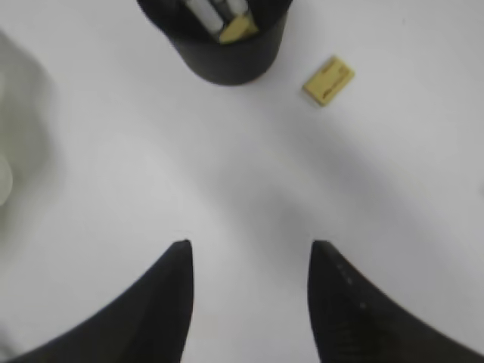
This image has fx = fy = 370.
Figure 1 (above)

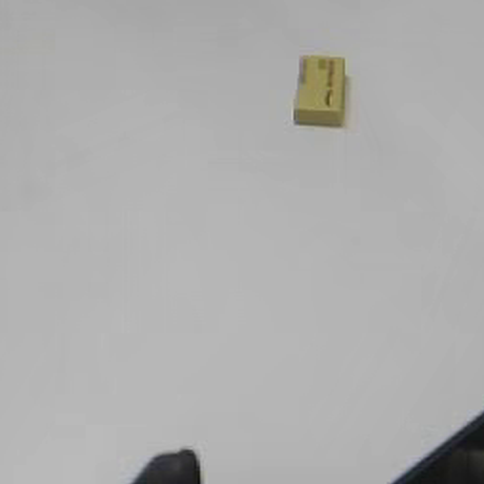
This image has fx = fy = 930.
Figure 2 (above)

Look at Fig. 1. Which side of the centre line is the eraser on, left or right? right
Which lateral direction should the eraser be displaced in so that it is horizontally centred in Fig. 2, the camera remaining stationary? left
